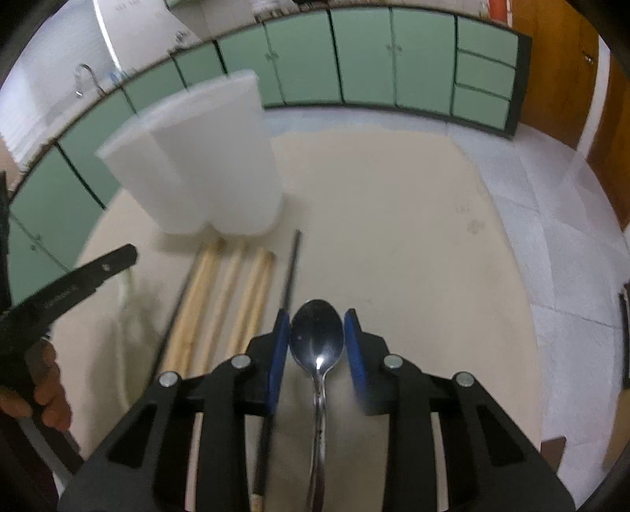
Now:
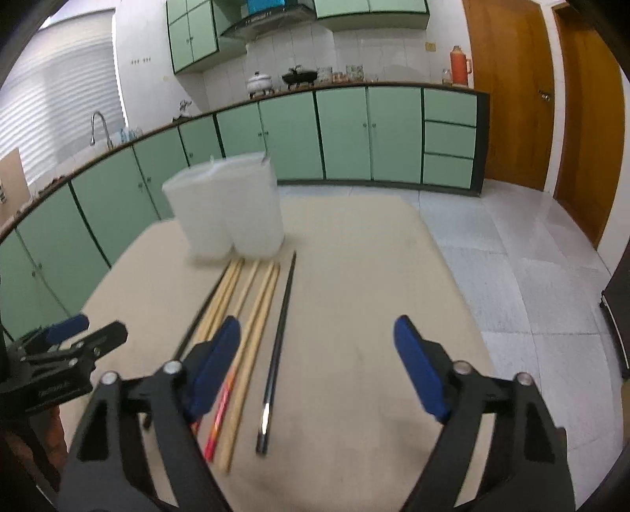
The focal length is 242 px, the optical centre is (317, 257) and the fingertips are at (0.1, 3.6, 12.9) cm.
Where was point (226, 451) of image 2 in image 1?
out of view
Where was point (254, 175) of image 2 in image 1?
[224, 109]
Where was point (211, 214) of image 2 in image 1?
[166, 183]
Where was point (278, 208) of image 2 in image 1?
[271, 155]
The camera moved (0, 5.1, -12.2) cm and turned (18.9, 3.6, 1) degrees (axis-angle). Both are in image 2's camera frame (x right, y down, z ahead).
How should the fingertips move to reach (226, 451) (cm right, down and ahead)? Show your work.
Match in image 1: out of view, so can't triangulate
Depth ≈ 12.9 cm
Right of the camera ≈ -6.9 cm
Down from the camera ≈ 14.8 cm
From the fingertips = (right, down, depth) − fingertips = (-6.9, 14.8, 12.9) − (0.1, 3.6, 12.9) = (-7.0, 11.2, 0.0) cm
Between the fingers? no
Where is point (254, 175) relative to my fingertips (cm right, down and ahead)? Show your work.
Match in image 1: (224, 109)
Lens distortion: too large to triangulate
Depth ≈ 25.3 cm
Right of the camera ≈ -7.0 cm
Down from the camera ≈ -9.3 cm
From the fingertips = (right, down, depth) − fingertips = (-7.0, -9.3, 25.3) − (0.1, 3.6, 12.9) = (-7.1, -12.9, 12.4) cm
Between the fingers? no
